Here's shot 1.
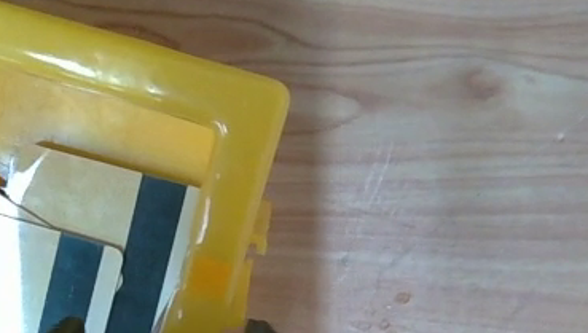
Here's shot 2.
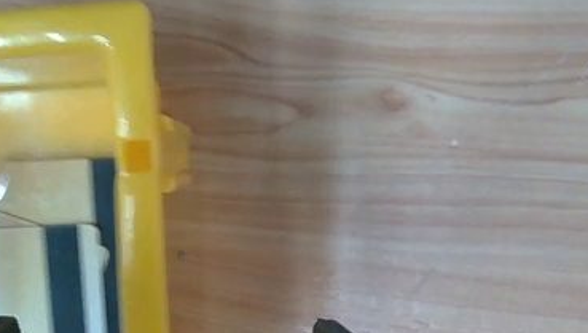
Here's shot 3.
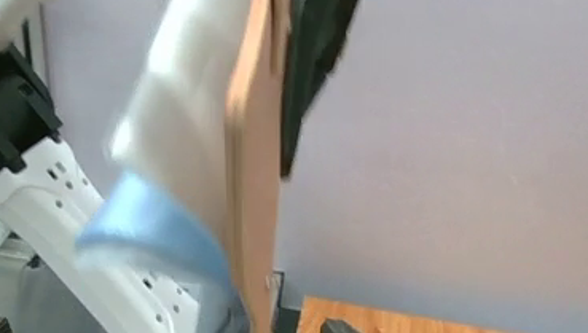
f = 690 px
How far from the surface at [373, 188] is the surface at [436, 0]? Roughly 8.1 in
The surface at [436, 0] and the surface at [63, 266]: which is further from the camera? The surface at [436, 0]
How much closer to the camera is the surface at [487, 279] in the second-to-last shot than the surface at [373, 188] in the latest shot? 21.3 in
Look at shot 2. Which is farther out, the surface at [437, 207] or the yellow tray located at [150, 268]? The surface at [437, 207]
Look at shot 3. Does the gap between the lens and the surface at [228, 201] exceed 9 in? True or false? False
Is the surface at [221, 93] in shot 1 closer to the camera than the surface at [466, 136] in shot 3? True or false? True
